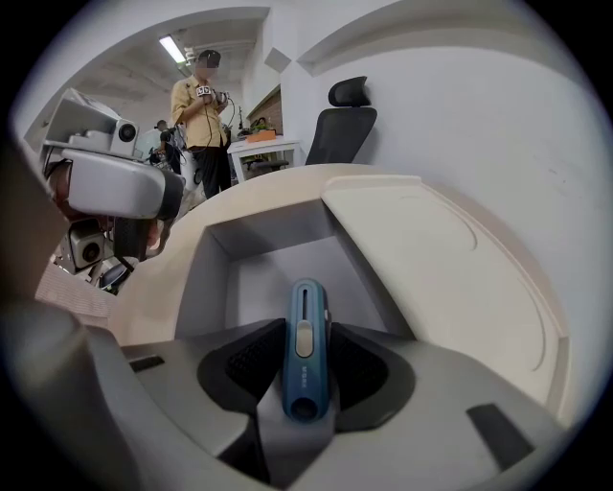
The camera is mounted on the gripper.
For the log: distance between the knife at x=305, y=361 and the white lid at x=432, y=268?
Answer:
4.0 inches
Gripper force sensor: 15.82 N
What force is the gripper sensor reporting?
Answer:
The gripper force sensor reports 15.82 N.
So is the open box at x=207, y=279 further from the camera than 2.9 inches, would you say? Answer yes or no.
Answer:
yes
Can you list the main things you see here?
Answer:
I can see a blue utility knife, a grey open box, a flat cream lid or tray, a round table, a black office chair, a white desk, another robot arm and a person in a yellow shirt.
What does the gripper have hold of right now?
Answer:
It is holding a blue tool with a pale slider, which looks like a utility knife.
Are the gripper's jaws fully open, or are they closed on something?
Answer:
Closed on something
